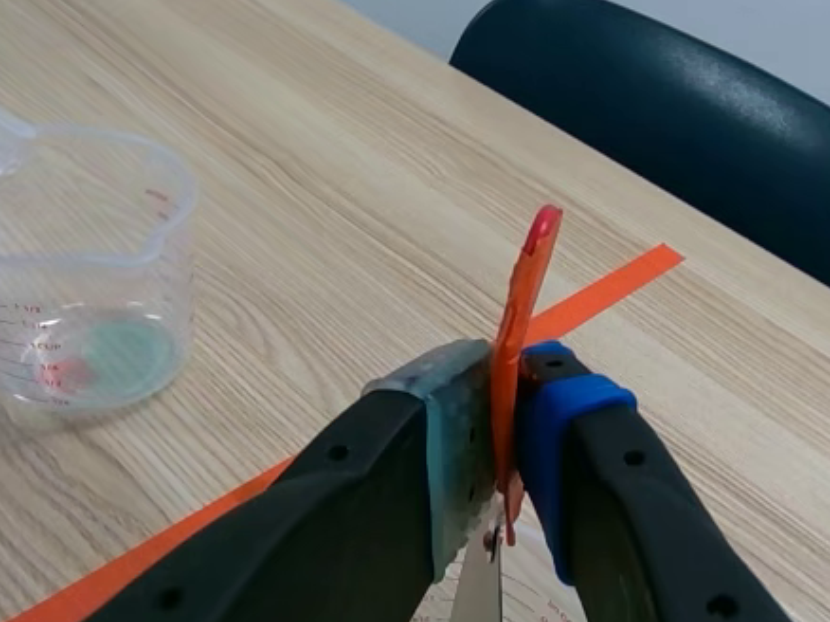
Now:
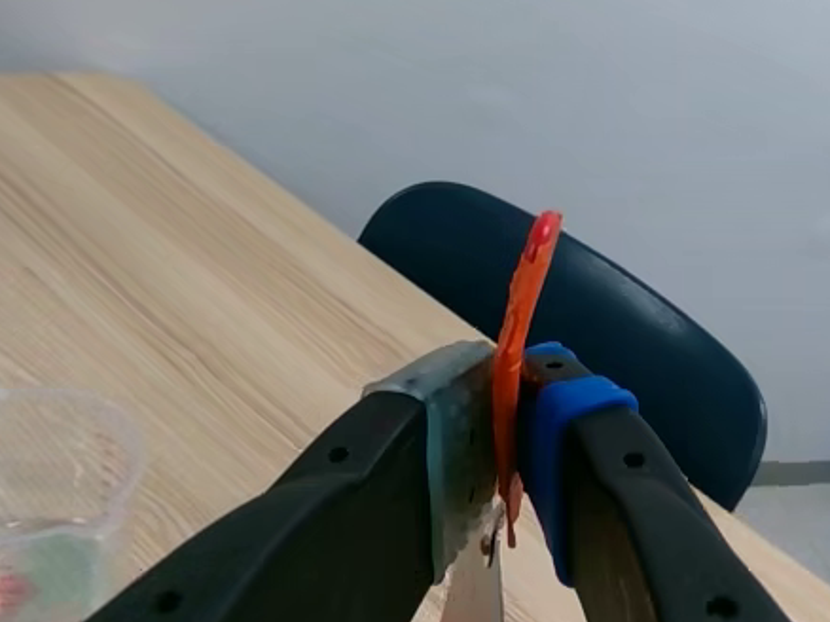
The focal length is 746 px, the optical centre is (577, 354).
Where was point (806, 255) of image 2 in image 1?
out of view
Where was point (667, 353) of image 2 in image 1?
[817, 155]
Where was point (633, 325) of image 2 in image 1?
[773, 127]
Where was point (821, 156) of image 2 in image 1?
out of view
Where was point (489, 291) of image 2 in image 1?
[600, 108]
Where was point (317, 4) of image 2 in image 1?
out of view
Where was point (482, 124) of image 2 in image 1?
out of view
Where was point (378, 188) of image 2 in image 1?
hidden
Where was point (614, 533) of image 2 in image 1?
on the gripper
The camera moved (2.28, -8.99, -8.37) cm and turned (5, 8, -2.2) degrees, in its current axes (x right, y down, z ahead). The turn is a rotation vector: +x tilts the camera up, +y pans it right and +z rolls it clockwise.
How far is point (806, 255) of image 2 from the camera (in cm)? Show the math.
In image 1: out of view, so can't triangulate
Depth by eye: about 131.5 cm
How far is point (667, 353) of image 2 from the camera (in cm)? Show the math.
In image 1: (817, 155)
Lens distortion: small
Corrected for the turn = (817, 155) rotated by (-5, -8, 2.2) degrees = (709, 236)
Disparity in y = 236 - 353 = -117 px
Pixels from centre = 236 - 354 = -118 px
Depth = (focal length * move down - pixels from centre * move ahead) / disparity = (746 * (-8.99) - (-118) * (-8.37)) / (-117) = (-6706.54 - 987.66) / (-117) = -7694.2 / (-117) = 65.8 cm
